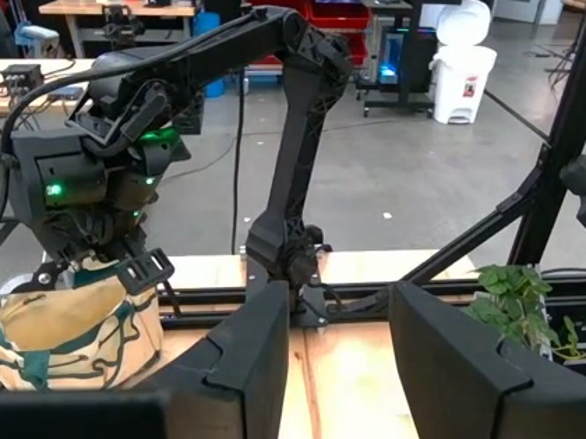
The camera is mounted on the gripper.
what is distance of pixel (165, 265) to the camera 50.0 cm
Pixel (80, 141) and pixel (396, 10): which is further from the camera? pixel (396, 10)
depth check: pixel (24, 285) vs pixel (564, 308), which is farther pixel (564, 308)
